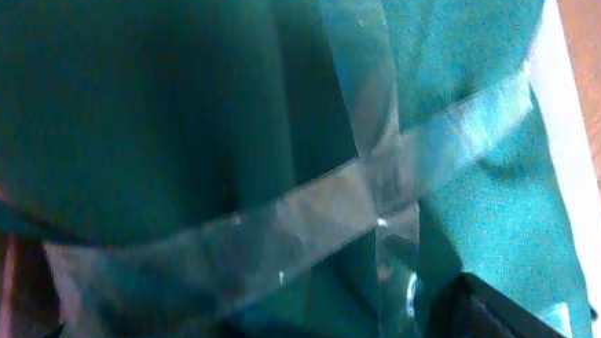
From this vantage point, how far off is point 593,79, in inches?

That's 14.6 in.

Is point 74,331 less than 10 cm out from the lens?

yep

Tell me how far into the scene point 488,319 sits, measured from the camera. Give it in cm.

Somewhere near 7.9 cm.

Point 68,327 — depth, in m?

That's 0.069 m.

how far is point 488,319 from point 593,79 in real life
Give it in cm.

It comes to 37.5 cm.

